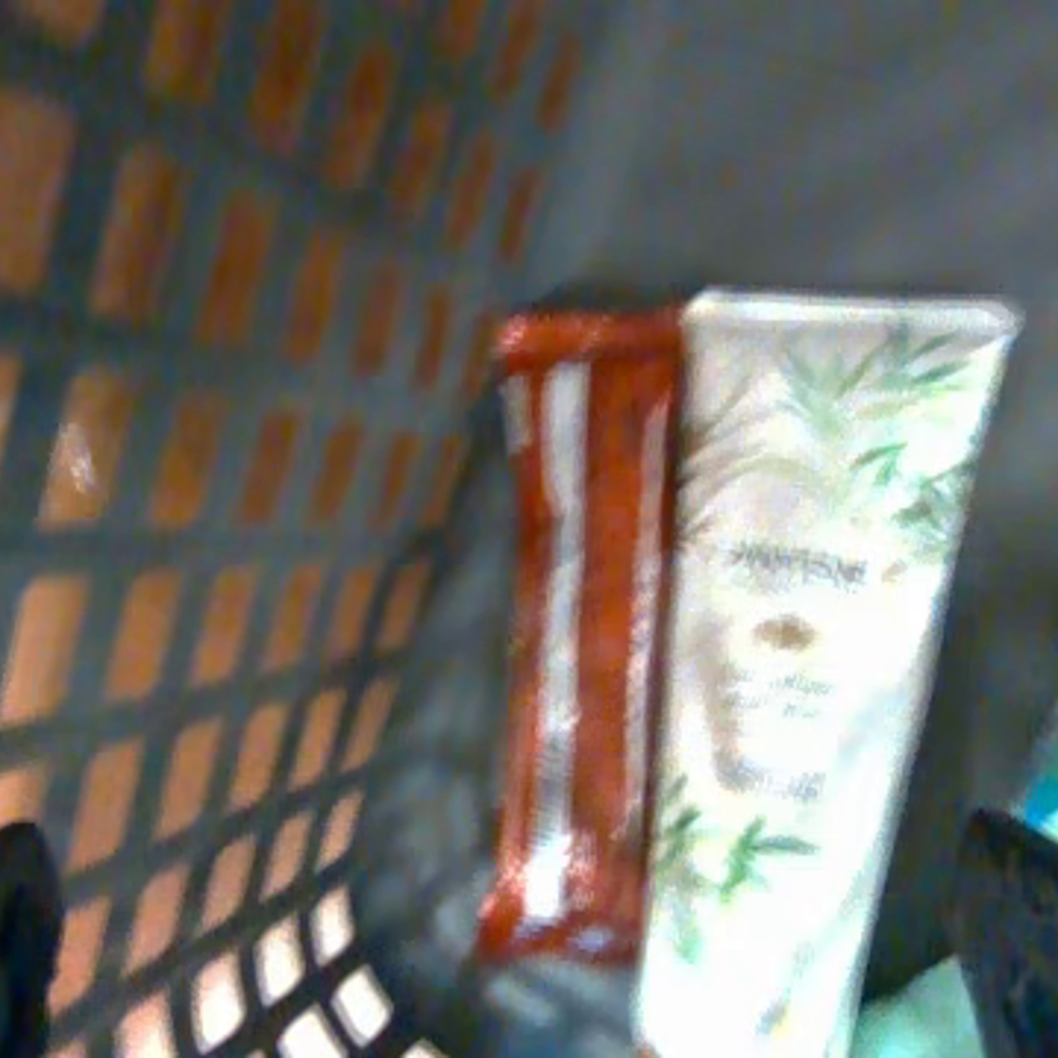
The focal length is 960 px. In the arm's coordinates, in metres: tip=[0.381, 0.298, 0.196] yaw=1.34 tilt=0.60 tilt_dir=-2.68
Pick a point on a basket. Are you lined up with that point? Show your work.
Basket: at (10, 442)
Going straight down, the gripper lands at: (747, 674)
Gap right in the image ≈ -0.094 m
Gap up in the image ≈ 0.047 m
Image right, in the arm's axes = (cos(yaw), sin(yaw)) = (cos(1.34), sin(1.34)) = (0.229, 0.973)
Image up, in the arm's axes = (-sin(yaw), cos(yaw)) = (-0.973, 0.229)
Move = gap right × image right + gap up × image up = -0.094 × (0.229, 0.973) + 0.047 × (-0.973, 0.229) = (-0.067, -0.081) m
New position = tip + move = (0.381, 0.298) + (-0.067, -0.081) = (0.314, 0.217) m
Length of the move = √((-0.067)² + (-0.081)²) = 0.105 m
Lined up (within 0.02 m)? 0.105 ≥ 0.02, so no
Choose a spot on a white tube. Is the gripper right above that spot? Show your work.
White tube: at (803, 648)
Going straight down, the gripper lands at: (747, 674)
Gap right in the image ≈ 0.013 m
Gap up in the image ≈ 0.007 m
Image right, in the arm's axes = (cos(yaw), sin(yaw)) = (cos(1.34), sin(1.34)) = (0.229, 0.973)
Image up, in the arm's axes = (-sin(yaw), cos(yaw)) = (-0.973, 0.229)
Move = gap right × image right + gap up × image up = 0.013 × (0.229, 0.973) + 0.007 × (-0.973, 0.229) = (-0.004, 0.014) m
New position = tip + move = (0.381, 0.298) + (-0.004, 0.014) = (0.377, 0.312) m
Length of the move = √((-0.004)² + 0.014²) = 0.015 m
Lined up (within 0.02 m)? 0.015 < 0.02, so yes
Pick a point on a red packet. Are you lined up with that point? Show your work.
Red packet: at (583, 618)
Going straight down, the gripper lands at: (747, 674)
Gap right in the image ≈ -0.043 m
Gap up in the image ≈ 0.011 m
Image right, in the arm's axes = (cos(yaw), sin(yaw)) = (cos(1.34), sin(1.34)) = (0.229, 0.973)
Image up, in the arm's axes = (-sin(yaw), cos(yaw)) = (-0.973, 0.229)
Move = gap right × image right + gap up × image up = -0.043 × (0.229, 0.973) + 0.011 × (-0.973, 0.229) = (-0.021, -0.039) m
New position = tip + move = (0.381, 0.298) + (-0.021, -0.039) = (0.360, 0.259) m
Length of the move = √((-0.021)² + (-0.039)²) = 0.044 m
Lined up (within 0.02 m)? 0.044 ≥ 0.02, so no
